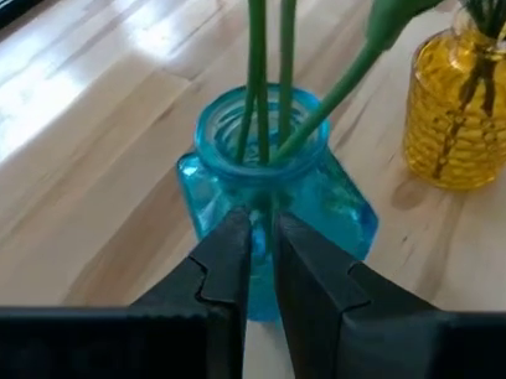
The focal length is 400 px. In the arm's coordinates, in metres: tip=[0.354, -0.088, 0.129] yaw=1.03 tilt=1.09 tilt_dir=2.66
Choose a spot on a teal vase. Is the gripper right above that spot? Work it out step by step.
Teal vase: pixel (270, 201)
Going straight down, the gripper lands at: (277, 363)
Error right in the picture ~ 0.002 m
Error up in the picture ~ 0.021 m
Picture right, in the arm's axes = (cos(yaw), sin(yaw)) = (cos(1.03), sin(1.03)) = (0.515, 0.857)
Picture up, in the arm's axes = (-sin(yaw), cos(yaw)) = (-0.857, 0.515)
Move = error right * picture right + error up * picture up = 0.002 * (0.515, 0.857) + 0.021 * (-0.857, 0.515) = (-0.017, 0.013) m
Target = tip + move = (0.354, -0.088) + (-0.017, 0.013) = (0.337, -0.075) m
Length of the move = sqrt((-0.017)**2 + 0.013**2) = 0.021 m
Lined up (within 0.02 m)? 0.021 >= 0.02, so no
